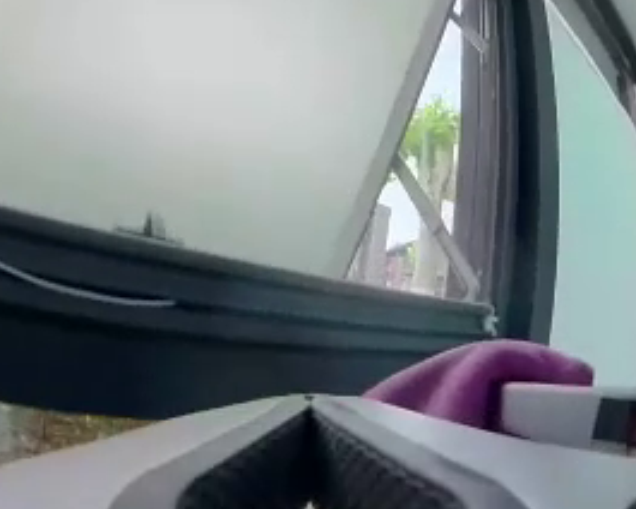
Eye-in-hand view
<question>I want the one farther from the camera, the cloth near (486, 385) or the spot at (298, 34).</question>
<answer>The spot at (298, 34).</answer>
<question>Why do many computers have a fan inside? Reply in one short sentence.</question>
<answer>The fan moves air to keep parts like the processor from overheating.</answer>
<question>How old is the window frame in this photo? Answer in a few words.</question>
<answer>Can't tell from the photo.</answer>
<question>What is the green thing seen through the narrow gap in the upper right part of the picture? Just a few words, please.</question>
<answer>Leaves of a plant or tree.</answer>
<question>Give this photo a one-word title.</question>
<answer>Window</answer>
